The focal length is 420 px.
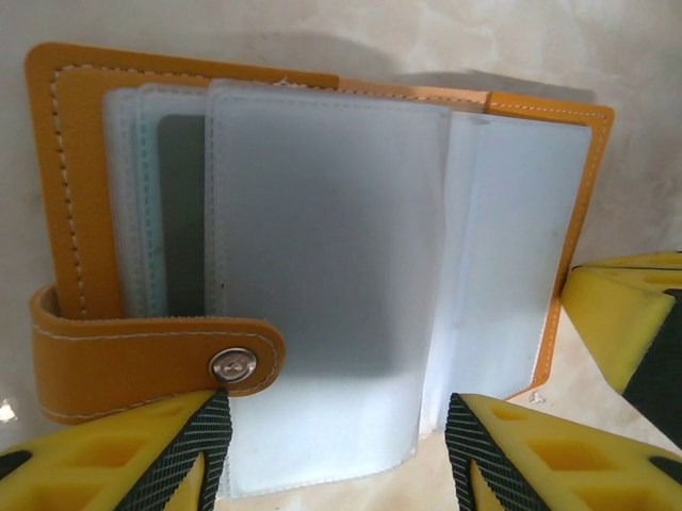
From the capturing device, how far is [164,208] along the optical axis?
0.078 metres

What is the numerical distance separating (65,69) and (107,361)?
0.164ft

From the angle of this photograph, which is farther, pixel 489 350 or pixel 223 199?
pixel 489 350

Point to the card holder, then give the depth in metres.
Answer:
(75, 192), 0.073 metres

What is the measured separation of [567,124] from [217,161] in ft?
0.340

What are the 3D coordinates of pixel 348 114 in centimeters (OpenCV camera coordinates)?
(0.3, -2.9, 8.5)

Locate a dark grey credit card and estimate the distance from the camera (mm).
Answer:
[182, 213], 80 mm

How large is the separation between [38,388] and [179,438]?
0.028 meters

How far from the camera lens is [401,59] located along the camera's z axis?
0.341 ft

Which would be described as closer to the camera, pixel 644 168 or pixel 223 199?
pixel 223 199

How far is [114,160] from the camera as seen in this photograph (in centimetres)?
7.3

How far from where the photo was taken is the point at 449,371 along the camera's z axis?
0.126 metres

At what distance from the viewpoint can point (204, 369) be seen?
81mm

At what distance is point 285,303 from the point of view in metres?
0.089

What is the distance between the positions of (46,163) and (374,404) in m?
0.089

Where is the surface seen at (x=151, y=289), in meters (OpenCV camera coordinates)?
(-0.036, 0.006, 0.082)

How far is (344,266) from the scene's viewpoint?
93mm

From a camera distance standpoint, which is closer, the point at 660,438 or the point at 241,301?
the point at 241,301

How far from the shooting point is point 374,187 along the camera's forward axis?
9.1cm
